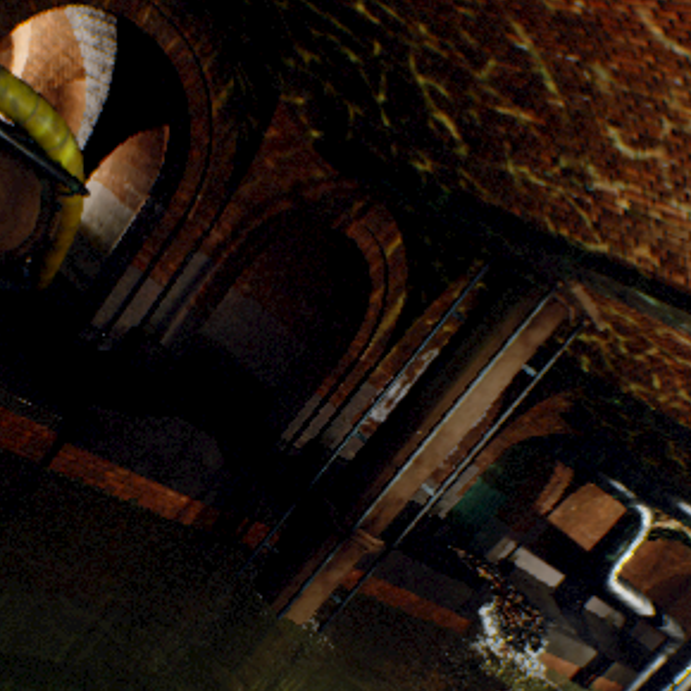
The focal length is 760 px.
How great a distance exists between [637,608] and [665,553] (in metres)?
6.76

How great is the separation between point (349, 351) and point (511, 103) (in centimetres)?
833

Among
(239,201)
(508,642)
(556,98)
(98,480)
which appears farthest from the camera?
(508,642)

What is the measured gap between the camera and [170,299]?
39.2ft

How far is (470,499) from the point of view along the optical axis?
957 inches

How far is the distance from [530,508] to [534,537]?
116cm

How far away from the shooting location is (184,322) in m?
12.4

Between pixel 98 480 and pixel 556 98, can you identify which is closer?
pixel 556 98

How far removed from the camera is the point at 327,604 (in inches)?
578

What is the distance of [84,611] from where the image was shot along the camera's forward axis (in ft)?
35.6

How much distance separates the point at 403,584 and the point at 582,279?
30.8 feet

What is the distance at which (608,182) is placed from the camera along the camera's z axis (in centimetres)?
717

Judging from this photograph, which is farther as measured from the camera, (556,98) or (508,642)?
(508,642)

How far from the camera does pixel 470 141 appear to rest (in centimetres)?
837

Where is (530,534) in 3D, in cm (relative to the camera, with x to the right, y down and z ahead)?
(520, 570, 2285)

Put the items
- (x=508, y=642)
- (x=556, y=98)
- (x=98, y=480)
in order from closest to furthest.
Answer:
(x=556, y=98)
(x=98, y=480)
(x=508, y=642)

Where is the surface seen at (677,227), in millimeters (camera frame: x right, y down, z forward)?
(2548, -831, 6922)

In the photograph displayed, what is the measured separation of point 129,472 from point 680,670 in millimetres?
20041

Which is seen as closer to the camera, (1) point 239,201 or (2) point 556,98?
(2) point 556,98

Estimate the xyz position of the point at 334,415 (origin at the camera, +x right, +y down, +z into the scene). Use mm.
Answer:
(-311, 1526, 15579)

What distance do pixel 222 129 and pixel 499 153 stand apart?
188 inches

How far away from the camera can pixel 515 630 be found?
20215mm

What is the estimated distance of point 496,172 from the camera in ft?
27.6
